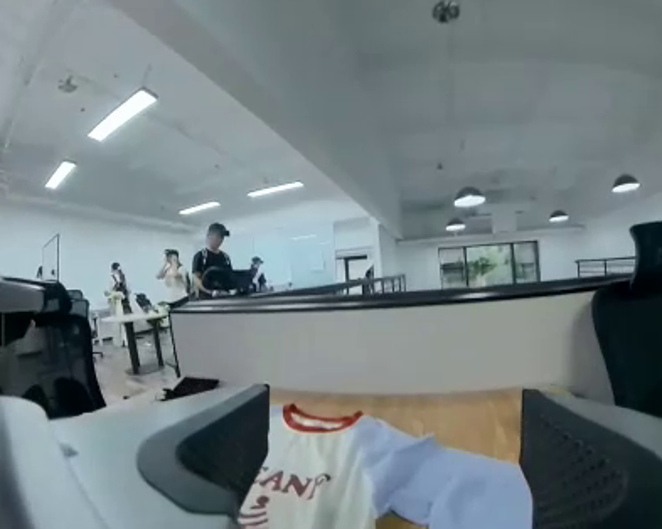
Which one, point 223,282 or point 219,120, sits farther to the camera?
point 219,120

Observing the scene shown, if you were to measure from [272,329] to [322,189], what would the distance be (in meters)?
5.18

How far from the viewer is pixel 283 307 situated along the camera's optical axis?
74.7cm

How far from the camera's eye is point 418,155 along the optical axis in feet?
15.00

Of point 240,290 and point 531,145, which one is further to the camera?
point 531,145

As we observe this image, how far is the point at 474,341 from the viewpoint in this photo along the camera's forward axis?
21.49 inches

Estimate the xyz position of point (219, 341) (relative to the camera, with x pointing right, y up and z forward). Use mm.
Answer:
(-374, -249, 826)

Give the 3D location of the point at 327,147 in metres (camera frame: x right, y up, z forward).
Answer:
(-0.055, 1.031, 2.171)

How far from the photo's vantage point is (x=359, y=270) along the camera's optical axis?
5497mm

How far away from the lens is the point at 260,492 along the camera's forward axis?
31.6cm

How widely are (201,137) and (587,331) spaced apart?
5019 mm

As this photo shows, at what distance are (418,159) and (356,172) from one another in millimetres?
2464

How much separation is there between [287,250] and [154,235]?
3207mm

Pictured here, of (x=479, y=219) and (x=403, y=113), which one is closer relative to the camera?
(x=403, y=113)

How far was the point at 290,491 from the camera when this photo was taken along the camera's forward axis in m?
0.31

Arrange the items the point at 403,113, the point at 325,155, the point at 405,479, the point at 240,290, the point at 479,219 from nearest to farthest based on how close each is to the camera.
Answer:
the point at 405,479
the point at 240,290
the point at 325,155
the point at 403,113
the point at 479,219

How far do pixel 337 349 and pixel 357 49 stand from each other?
10.260 feet

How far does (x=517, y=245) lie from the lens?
5117 mm

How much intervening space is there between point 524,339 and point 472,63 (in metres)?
3.38

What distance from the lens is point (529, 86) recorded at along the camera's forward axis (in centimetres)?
237.5

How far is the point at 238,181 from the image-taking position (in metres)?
5.46

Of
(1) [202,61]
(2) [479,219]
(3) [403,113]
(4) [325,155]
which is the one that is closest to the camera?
(1) [202,61]

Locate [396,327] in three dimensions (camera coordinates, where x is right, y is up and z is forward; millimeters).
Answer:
(162, -161, 618)
